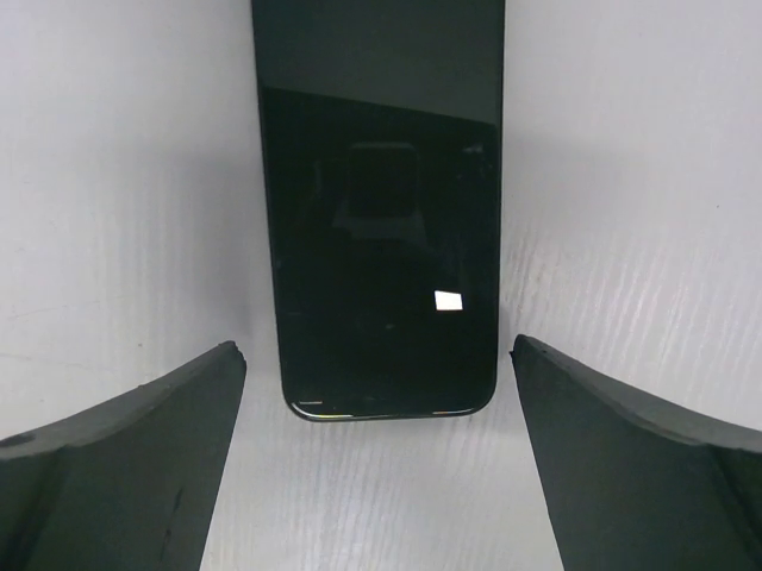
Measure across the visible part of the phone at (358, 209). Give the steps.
Real size ~ 7.2 cm
Edges: (268, 209), (499, 209)
Apparent size = 499 - 268 = 231 px
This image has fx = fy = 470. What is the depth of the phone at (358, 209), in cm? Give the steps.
Distance from the camera = focal length * real size / apparent size = 470 * 7.2 / 231 = 14.6 cm
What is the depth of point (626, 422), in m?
0.080
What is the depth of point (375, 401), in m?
0.160
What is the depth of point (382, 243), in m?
0.148
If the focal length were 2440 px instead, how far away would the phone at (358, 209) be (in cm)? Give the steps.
Distance from the camera = focal length * real size / apparent size = 2440 * 7.2 / 231 = 76.1 cm
